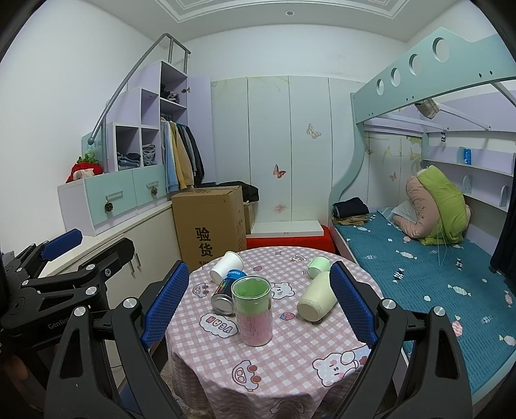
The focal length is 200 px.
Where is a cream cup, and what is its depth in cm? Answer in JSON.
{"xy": [318, 300], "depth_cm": 35.9}
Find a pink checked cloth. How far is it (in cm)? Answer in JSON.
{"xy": [274, 355], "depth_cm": 29.9}
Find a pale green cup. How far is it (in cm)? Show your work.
Pixel: (318, 266)
Endpoints: (306, 272), (329, 260)
Span in the image = sqrt((329 - 306)**2 + (272 - 260)**2) = 26 px
Real span ~ 7.1 cm
Distance = focal length * real span / span in the image = 200 * 7.1 / 26 = 54.6 cm
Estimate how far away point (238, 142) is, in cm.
185.0
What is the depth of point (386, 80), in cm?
89.1
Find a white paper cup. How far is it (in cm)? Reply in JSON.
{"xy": [226, 267], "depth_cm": 54.2}
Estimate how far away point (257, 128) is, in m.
1.794
